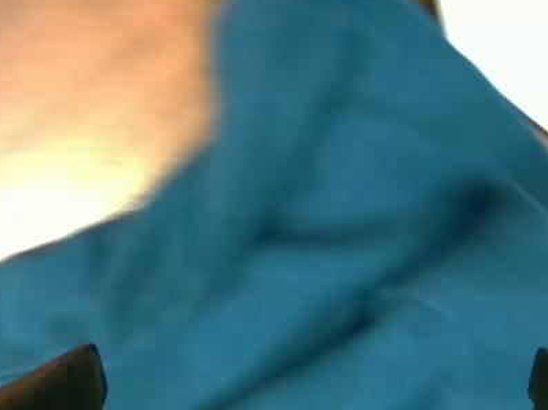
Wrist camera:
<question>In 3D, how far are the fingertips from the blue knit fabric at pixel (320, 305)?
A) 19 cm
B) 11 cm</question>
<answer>B</answer>
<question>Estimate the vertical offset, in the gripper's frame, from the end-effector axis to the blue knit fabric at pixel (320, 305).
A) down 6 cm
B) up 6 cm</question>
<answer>A</answer>
